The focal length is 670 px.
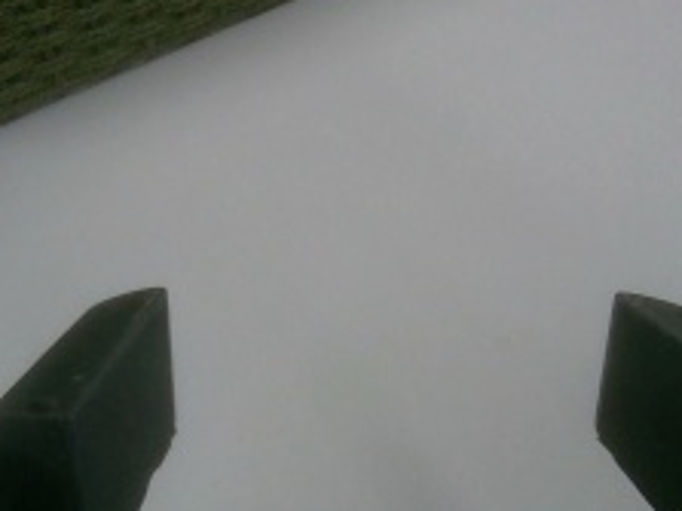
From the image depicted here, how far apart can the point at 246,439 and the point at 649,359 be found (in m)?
0.150

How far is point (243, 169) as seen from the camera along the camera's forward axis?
30.9 centimetres

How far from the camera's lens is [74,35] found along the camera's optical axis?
0.340 metres

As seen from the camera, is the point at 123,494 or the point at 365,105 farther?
the point at 365,105

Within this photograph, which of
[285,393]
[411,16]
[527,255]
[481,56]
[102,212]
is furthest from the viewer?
[411,16]

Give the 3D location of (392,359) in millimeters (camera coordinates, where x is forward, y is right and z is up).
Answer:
(235, 18, -37)

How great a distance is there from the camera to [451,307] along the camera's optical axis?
0.251 metres

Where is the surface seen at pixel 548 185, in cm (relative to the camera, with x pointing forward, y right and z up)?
(29.7, 9.1, 3.1)

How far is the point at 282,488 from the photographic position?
20.2 cm

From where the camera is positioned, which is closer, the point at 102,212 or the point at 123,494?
the point at 123,494

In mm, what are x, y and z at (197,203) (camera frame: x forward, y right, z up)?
(294, -64, 23)

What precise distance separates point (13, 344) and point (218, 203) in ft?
0.332

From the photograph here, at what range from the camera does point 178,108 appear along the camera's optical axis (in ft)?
1.129

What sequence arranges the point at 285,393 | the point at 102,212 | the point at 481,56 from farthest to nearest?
the point at 481,56 > the point at 102,212 > the point at 285,393

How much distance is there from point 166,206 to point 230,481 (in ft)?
0.443

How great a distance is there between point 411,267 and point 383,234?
2.1 cm

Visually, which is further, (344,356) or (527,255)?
(527,255)

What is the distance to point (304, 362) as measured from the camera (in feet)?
0.770

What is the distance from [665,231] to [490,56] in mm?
147

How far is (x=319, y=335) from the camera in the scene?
0.797ft

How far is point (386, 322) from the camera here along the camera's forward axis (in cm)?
24.6

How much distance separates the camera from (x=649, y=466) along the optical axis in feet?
0.298

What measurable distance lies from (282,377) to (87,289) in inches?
3.57
